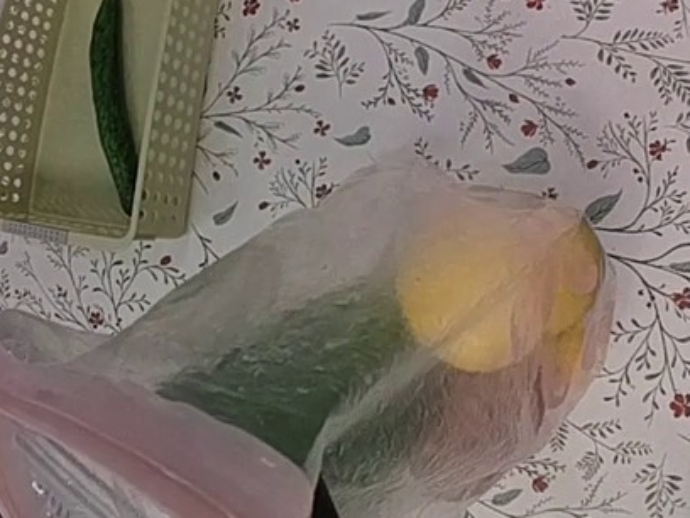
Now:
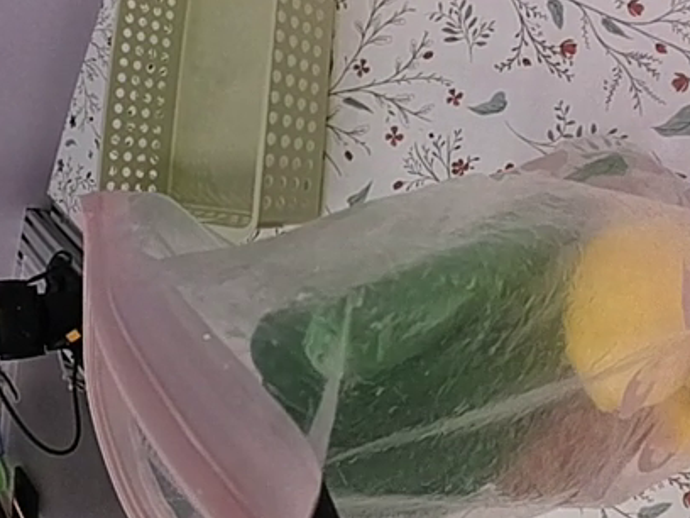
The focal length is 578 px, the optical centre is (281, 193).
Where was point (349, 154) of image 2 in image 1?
[216, 175]
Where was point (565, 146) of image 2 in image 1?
[422, 177]
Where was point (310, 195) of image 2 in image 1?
[178, 210]
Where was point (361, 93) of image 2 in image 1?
[232, 119]
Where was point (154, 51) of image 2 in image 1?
[29, 60]
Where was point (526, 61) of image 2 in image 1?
[391, 101]
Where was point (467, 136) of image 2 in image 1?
[332, 164]
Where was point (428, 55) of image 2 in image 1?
[300, 88]
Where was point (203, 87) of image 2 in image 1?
[73, 100]
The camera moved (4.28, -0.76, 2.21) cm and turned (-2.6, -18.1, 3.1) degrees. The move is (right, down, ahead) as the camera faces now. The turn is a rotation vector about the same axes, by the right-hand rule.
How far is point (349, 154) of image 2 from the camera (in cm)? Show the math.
Same point in image 1: (216, 175)
Lens distortion: small
Without the rotation = (216, 175) rotated by (2.6, 18.1, -3.1) degrees = (399, 147)
Shift in x = 399 - 349 = 50 px
Pixels from centre = 399 - 281 = 118 px
Depth = (focal length * move right - pixels from centre * move ahead) / shift = (578 * 4.28 - 118 * 2.21) / 50 = (2473.84 - 260.78) / 50 = 2213.06 / 50 = 44.3 cm
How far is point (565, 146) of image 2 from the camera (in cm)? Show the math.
Same point in image 1: (422, 177)
Lens distortion: too large to triangulate
Depth ≈ 33.1 cm
